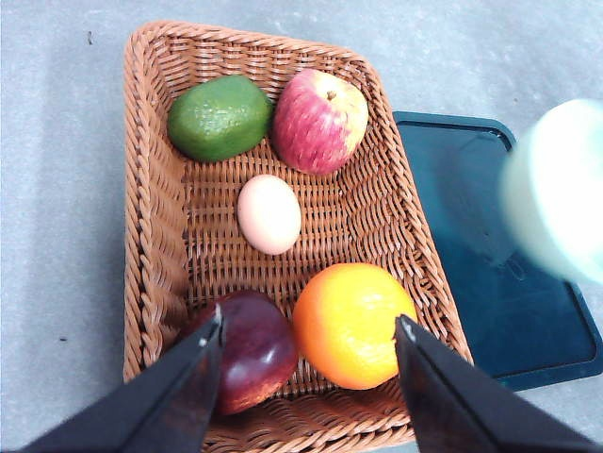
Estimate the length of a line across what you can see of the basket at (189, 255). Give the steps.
Actual size ≈ 19.9 cm
Edges: (126, 201), (413, 185)
Apparent size = √((413 - 126)² + (201 - 185)²) = 287 px
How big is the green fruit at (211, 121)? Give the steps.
Actual size ≈ 7.8 cm
Edges: (169, 138), (269, 100)
Apparent size = √((269 - 169)² + (138 - 100)²) = 107 px
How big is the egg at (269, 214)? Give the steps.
Actual size ≈ 5.7 cm
Edges: (269, 175), (269, 254)
Apparent size = 254 - 175 = 79 px
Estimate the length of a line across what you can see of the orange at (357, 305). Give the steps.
Actual size ≈ 7.4 cm
Edges: (331, 380), (372, 265)
Apparent size = √((372 - 331)² + (380 - 265)²) = 122 px
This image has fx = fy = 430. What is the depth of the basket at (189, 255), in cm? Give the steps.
Depth = focal length × actual size / apparent size = 430 × 19.9 / 287 = 29.8 cm
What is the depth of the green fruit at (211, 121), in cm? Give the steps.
Depth = focal length × actual size / apparent size = 430 × 7.8 / 107 = 31.3 cm
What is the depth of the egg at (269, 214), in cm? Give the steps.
Depth = focal length × actual size / apparent size = 430 × 5.7 / 79 = 31.0 cm
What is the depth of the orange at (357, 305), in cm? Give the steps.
Depth = focal length × actual size / apparent size = 430 × 7.4 / 122 = 26.1 cm
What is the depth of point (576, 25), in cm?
67.8
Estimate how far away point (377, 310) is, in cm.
25.3
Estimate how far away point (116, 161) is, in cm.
32.3
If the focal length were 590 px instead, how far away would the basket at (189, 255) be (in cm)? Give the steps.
Depth = focal length × actual size / apparent size = 590 × 19.9 / 287 = 40.9 cm
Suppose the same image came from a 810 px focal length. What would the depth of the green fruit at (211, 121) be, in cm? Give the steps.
Depth = focal length × actual size / apparent size = 810 × 7.8 / 107 = 59.0 cm
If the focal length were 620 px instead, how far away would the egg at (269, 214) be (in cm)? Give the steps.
Depth = focal length × actual size / apparent size = 620 × 5.7 / 79 = 44.7 cm
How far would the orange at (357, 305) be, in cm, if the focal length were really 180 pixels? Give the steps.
Depth = focal length × actual size / apparent size = 180 × 7.4 / 122 = 10.9 cm
